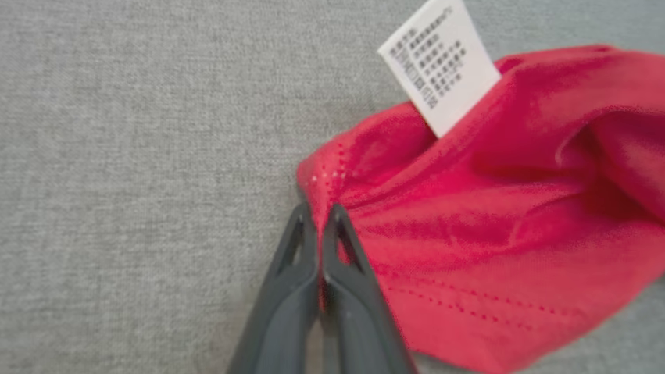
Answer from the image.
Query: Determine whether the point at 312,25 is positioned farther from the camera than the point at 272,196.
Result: Yep
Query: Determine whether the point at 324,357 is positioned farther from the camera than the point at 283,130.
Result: Nope
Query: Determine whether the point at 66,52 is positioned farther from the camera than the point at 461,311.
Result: Yep
